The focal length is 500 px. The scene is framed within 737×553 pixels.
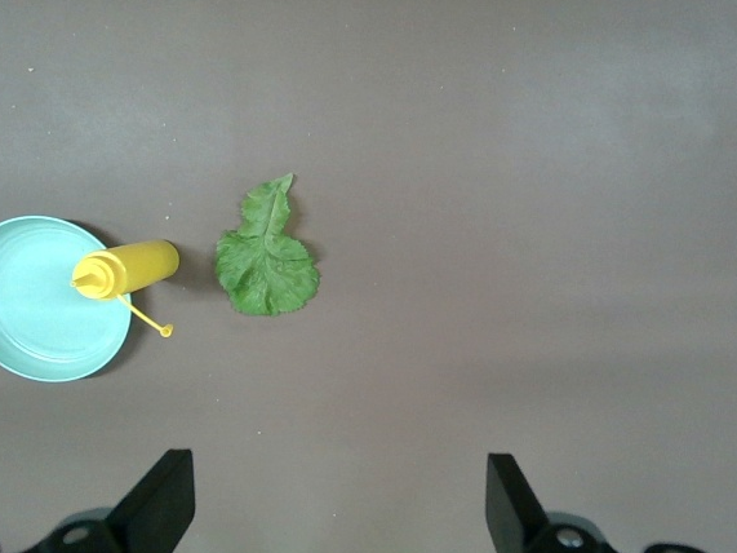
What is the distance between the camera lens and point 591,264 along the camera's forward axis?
0.607m

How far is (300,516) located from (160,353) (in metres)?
0.282

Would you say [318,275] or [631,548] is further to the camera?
[631,548]

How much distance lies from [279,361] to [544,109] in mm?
438

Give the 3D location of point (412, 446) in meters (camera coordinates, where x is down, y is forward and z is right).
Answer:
(0.221, 0.646, 0.057)

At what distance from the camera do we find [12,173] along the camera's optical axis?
0.588m

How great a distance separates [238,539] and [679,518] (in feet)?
1.972

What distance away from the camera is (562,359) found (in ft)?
2.057

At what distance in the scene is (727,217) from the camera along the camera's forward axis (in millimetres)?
599

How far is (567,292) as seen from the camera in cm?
61.3

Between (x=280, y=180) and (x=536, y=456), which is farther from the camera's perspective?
(x=536, y=456)

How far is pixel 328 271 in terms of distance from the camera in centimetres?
60.8

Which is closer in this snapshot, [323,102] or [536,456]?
[323,102]

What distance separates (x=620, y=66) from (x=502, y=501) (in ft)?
1.948

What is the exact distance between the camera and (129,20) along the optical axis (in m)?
0.561

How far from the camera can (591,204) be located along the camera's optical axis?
1.954 feet

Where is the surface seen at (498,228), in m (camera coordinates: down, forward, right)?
(-0.058, 0.600, 0.157)

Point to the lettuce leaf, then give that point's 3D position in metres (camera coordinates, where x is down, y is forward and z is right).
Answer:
(267,253), at (-0.027, 0.593, -0.119)
